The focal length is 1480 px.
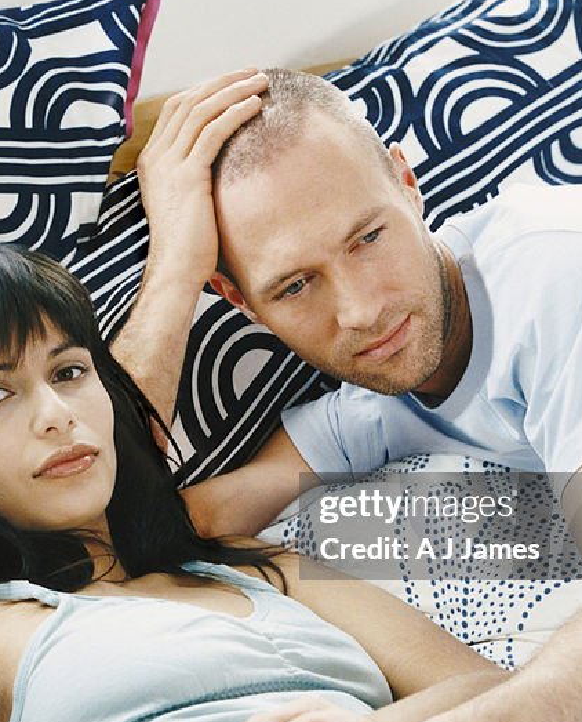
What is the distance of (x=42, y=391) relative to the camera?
3.52 feet

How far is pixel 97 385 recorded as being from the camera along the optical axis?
1128mm

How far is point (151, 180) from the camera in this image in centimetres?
130

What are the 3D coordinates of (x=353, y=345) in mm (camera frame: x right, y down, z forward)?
(52, -13, 1236)

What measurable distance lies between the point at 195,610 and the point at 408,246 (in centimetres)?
38

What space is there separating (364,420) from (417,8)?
2.66 feet

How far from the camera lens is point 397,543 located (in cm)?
124

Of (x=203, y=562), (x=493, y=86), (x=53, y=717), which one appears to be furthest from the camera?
(x=493, y=86)

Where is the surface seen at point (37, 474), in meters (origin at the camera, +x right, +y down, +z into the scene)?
(-0.18, 0.08, 1.06)

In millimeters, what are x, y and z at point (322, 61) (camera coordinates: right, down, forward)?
(39, -375, 1842)

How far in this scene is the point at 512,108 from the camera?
61.2 inches

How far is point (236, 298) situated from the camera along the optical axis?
1315 mm

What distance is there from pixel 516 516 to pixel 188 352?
0.32 m

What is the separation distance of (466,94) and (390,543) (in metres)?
0.53

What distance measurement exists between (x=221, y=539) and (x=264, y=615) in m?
0.15

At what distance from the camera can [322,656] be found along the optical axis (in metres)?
1.05

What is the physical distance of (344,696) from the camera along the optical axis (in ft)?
3.34

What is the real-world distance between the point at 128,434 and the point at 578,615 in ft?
1.23

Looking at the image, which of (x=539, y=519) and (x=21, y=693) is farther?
(x=539, y=519)

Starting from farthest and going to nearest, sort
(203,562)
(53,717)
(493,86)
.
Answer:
(493,86), (203,562), (53,717)

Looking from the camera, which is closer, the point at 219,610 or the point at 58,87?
the point at 219,610

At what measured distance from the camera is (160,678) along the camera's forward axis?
3.17 ft
